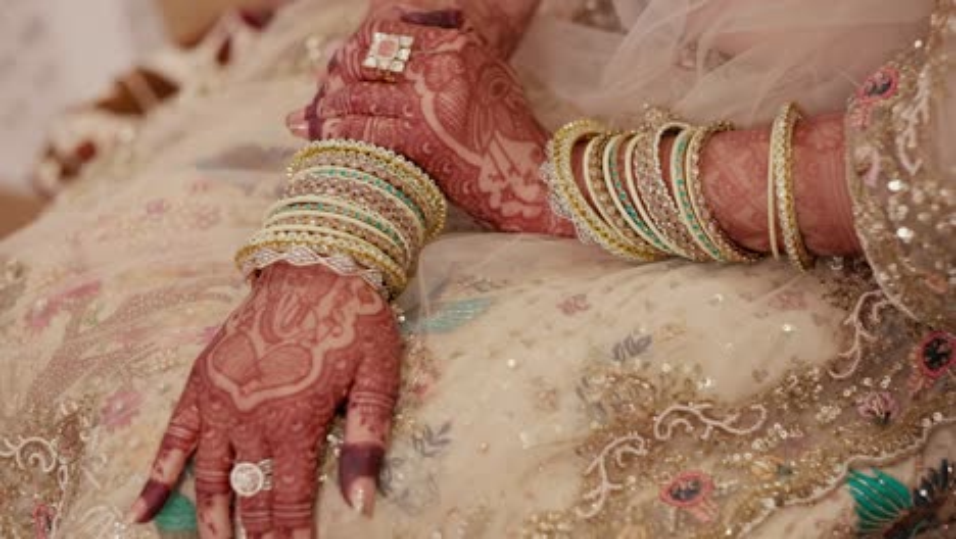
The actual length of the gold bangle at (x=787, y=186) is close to 0.07 metres.
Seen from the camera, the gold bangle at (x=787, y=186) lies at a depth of 0.77 metres.
